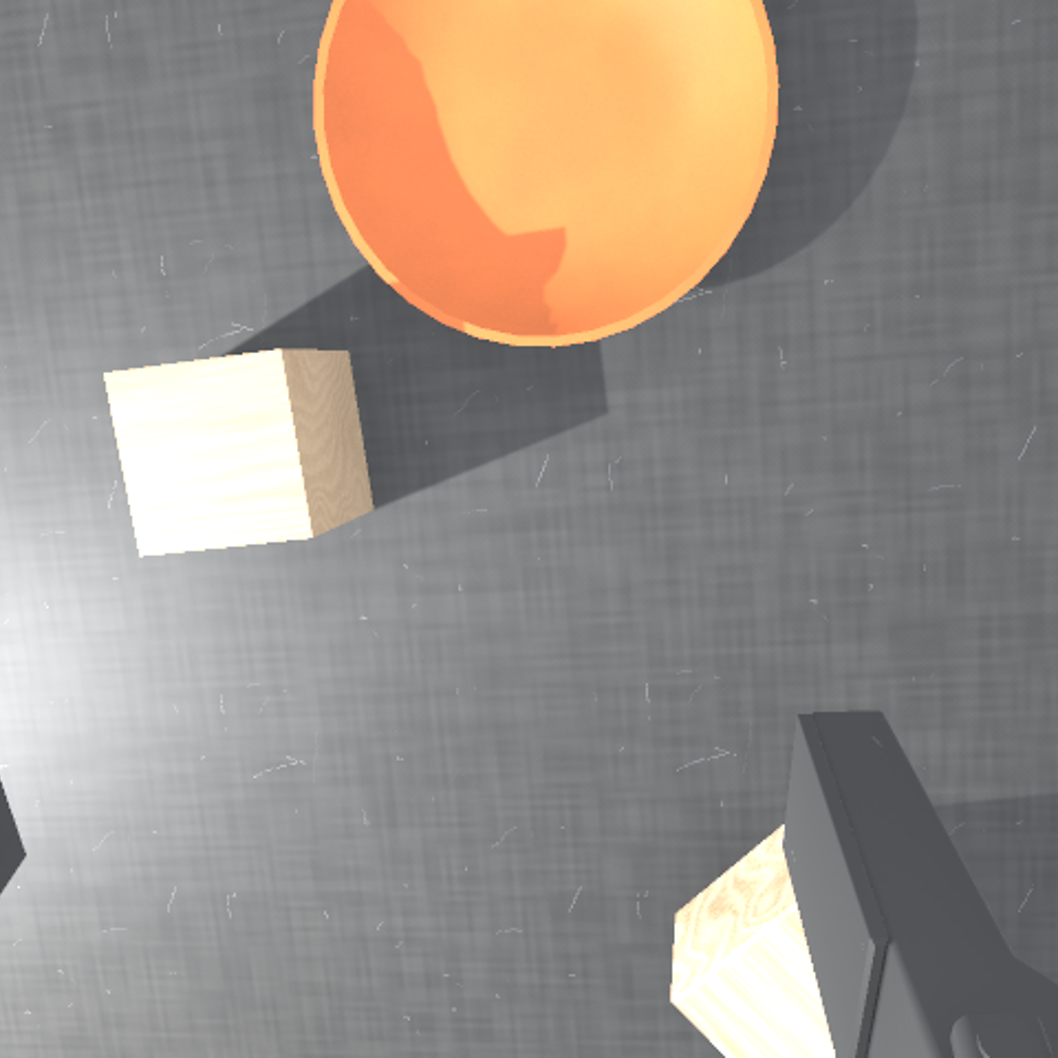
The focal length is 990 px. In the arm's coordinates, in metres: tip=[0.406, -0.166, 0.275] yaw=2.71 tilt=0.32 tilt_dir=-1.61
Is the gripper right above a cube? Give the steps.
Cube: pixel (239, 448)
Going straight down, the gripper lands at: (592, 515)
Offset right in the image: about -0.096 m
Offset up in the image: about 0.027 m
Image right, in the arm's axes = (cos(yaw), sin(yaw)) = (cos(2.71), sin(2.71)) = (-0.908, 0.418)
Image up, in the arm's axes = (-sin(yaw), cos(yaw)) = (-0.418, -0.908)
Move = offset right * image right + offset up * image up = -0.096 * (-0.908, 0.418) + 0.027 * (-0.418, -0.908) = (0.076, -0.065) m
New position = tip + move = (0.406, -0.166) + (0.076, -0.065) = (0.482, -0.231) m
Length of the move = sqrt(0.076^2 + (-0.065)^2) = 0.100 m
Lined up (within 0.02 m)? 0.100 >= 0.02, so no
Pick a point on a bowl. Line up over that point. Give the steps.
Bowl: pixel (545, 153)
Going straight down, the gripper lands at: (592, 515)
Offset right in the image: about -0.013 m
Offset up in the image: about 0.115 m
Image right, in the arm's axes = (cos(yaw), sin(yaw)) = (cos(2.71), sin(2.71)) = (-0.908, 0.418)
Image up, in the arm's axes = (-sin(yaw), cos(yaw)) = (-0.418, -0.908)
Move = offset right * image right + offset up * image up = -0.013 * (-0.908, 0.418) + 0.115 * (-0.418, -0.908) = (-0.036, -0.110) m
New position = tip + move = (0.406, -0.166) + (-0.036, -0.110) = (0.370, -0.276) m
Length of the move = sqrt((-0.036)^2 + (-0.110)^2) = 0.116 m
Lined up already (within 0.02 m)? 0.116 >= 0.02, so no
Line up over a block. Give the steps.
Block: pixel (750, 964)
Going straight down, the gripper lands at: (592, 515)
Offset right in the image: about 0.053 m
Offset up in the image: about -0.127 m
Image right, in the arm's axes = (cos(yaw), sin(yaw)) = (cos(2.71), sin(2.71)) = (-0.908, 0.418)
Image up, in the arm's axes = (-sin(yaw), cos(yaw)) = (-0.418, -0.908)
Move = offset right * image right + offset up * image up = 0.053 * (-0.908, 0.418) + (-0.127) * (-0.418, -0.908) = (0.005, 0.137) m
New position = tip + move = (0.406, -0.166) + (0.005, 0.137) = (0.411, -0.029) m
Length of the move = sqrt(0.005^2 + 0.137^2) = 0.137 m
Lined up already (within 0.02 m)? 0.137 >= 0.02, so no
